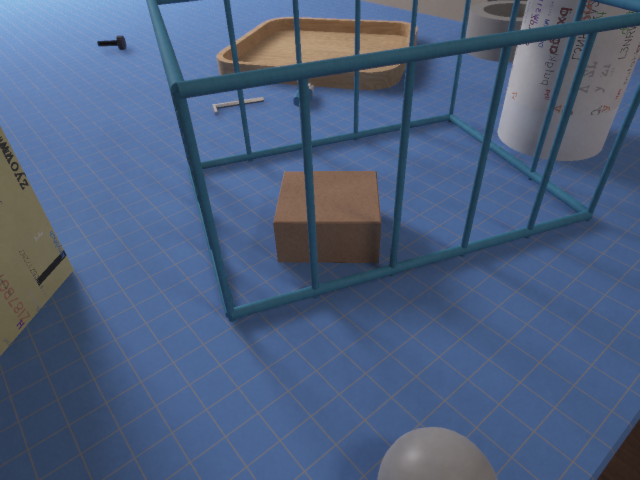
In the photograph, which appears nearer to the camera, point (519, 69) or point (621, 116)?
point (519, 69)

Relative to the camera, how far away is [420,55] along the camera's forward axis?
0.645 ft

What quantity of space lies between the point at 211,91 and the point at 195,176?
38mm

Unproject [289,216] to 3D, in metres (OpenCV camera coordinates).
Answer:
(-0.018, -0.014, 0.276)

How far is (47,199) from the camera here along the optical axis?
14.22 inches

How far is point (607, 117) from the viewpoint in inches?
14.22

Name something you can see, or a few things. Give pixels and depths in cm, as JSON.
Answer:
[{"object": "box", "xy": [335, 217], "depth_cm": 27.4}]

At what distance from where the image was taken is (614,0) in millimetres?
258

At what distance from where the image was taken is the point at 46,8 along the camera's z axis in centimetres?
90.3

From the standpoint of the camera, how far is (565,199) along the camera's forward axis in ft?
1.07

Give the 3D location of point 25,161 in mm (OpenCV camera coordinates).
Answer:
(-266, -71, 412)

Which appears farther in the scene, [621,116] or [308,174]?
[621,116]

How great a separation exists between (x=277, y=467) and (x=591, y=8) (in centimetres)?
34.5

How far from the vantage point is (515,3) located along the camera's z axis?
0.33 meters

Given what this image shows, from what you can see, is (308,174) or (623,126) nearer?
(308,174)

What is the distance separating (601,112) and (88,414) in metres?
0.40

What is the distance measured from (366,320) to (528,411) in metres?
0.09

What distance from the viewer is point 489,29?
55.9 centimetres
